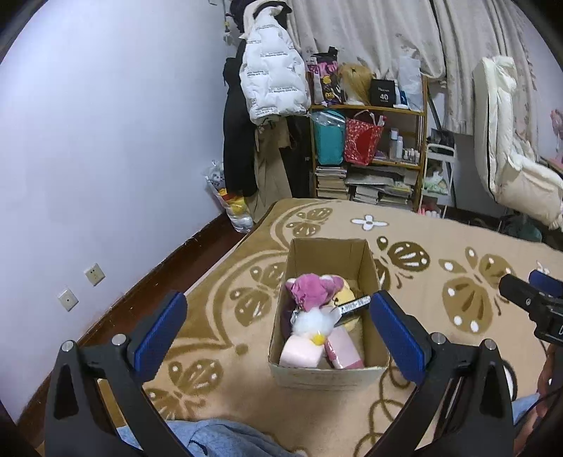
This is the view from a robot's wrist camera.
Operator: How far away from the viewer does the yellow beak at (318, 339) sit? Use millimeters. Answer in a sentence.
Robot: From where the picture was taken, the yellow beak at (318, 339) is about 257 millimeters away.
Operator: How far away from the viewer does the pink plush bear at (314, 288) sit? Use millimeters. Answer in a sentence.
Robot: From where the picture was taken, the pink plush bear at (314, 288) is about 282 millimeters away.
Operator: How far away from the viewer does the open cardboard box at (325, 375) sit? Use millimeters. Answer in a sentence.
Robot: From where the picture was taken, the open cardboard box at (325, 375) is about 206 millimeters away.
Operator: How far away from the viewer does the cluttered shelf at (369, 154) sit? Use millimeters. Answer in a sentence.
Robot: From where the picture was taken, the cluttered shelf at (369, 154) is about 1081 millimeters away.
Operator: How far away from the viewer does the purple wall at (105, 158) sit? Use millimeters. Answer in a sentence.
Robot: From where the picture was taken, the purple wall at (105, 158) is about 715 millimeters away.
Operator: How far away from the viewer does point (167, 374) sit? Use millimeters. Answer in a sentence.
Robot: From where the picture was taken, point (167, 374) is about 284 millimeters away.
